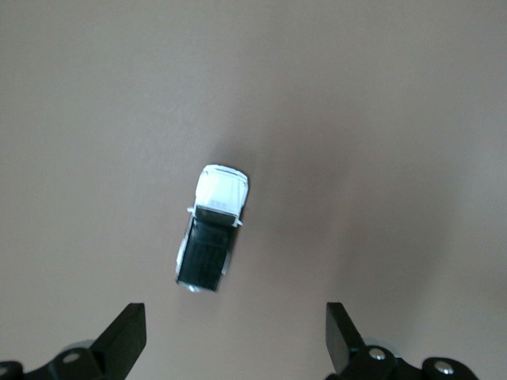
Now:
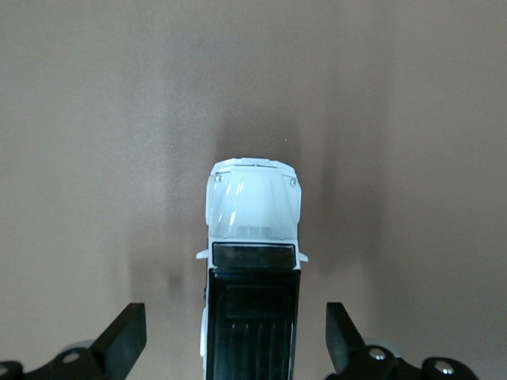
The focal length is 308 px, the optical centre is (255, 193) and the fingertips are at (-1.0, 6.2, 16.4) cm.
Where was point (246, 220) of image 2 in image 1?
[216, 198]
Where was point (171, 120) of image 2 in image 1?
[188, 136]
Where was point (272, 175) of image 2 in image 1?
[233, 178]
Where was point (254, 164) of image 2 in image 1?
[226, 170]
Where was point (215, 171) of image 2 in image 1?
[206, 170]
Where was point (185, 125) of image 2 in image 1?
[195, 140]
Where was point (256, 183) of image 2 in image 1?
[224, 181]
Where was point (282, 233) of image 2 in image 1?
[231, 208]
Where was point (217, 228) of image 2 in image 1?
[201, 199]
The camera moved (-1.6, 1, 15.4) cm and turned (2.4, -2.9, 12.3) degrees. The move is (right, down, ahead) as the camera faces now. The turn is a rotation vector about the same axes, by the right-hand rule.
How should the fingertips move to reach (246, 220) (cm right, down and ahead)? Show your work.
Match in image 1: (216, 198)
Lens distortion: small, but the shift is too small to rely on once the turn is undone
Estimated depth ≈ 14.7 cm
Right of the camera = (x - centre x) · depth / focal length = (246 - 255) · 14.7 / 308 = -0.4 cm
Down from the camera = (y - centre y) · depth / focal length = (220 - 193) · 14.7 / 308 = 1.3 cm
Offset = (right, down, depth) - fingertips = (-0.4, 1.3, 14.7) - (-1.0, 6.2, 16.4) = (0.6, -4.9, -1.7) cm
Between the fingers? no
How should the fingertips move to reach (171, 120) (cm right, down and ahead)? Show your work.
Match in image 1: (188, 136)
Lens distortion: small
Without the rotation = (188, 136) rotated by (-2.4, 2.9, -12.3) degrees = (195, 163)
Parallax in y = 163 - 120 = 43 px
Pixels from centre = 163 - 193 = -30 px
Depth = (focal length · move down - pixels from centre · move ahead) / parallax = (308 · 1 - (-30) · 15.4) / 43 = (308 - (-462)) / 43 = 770 / 43 = 17.9 cm
Right of the camera = (x - centre x) · depth / focal length = (171 - 255) · 17.9 / 308 = -4.9 cm
Down from the camera = (y - centre y) · depth / focal length = (120 - 193) · 17.9 / 308 = -4.2 cm
Offset = (right, down, depth) - fingertips = (-4.9, -4.2, 17.9) - (-1.0, 6.2, 16.4) = (-3.9, -10.4, 1.5) cm
Between the fingers? no
